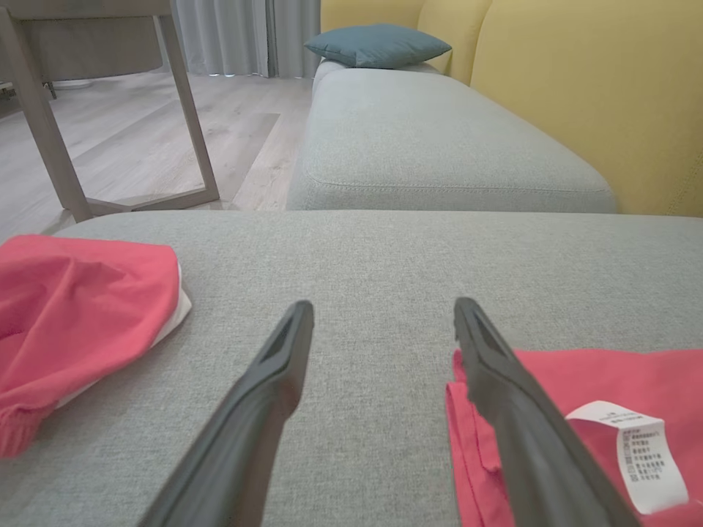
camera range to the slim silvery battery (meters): not in view
table leg position in the image: (39, 117)
teal pillow pixel: (374, 44)
the spot at (15, 201) distance to camera (meters): 1.222
depth at the spot at (315, 158) (meters): 0.616
